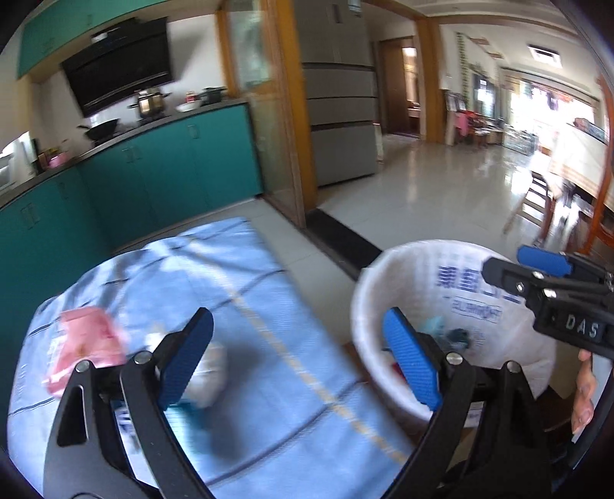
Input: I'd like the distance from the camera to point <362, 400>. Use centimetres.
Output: 15.1 centimetres
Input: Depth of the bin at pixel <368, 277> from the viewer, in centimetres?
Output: 28.3 centimetres
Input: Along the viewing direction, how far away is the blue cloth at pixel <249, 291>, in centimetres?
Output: 26.9 centimetres
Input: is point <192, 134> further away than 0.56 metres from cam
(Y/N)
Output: Y
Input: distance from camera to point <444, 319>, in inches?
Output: 13.5 inches
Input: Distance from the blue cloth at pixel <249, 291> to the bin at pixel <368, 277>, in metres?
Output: 0.146 metres
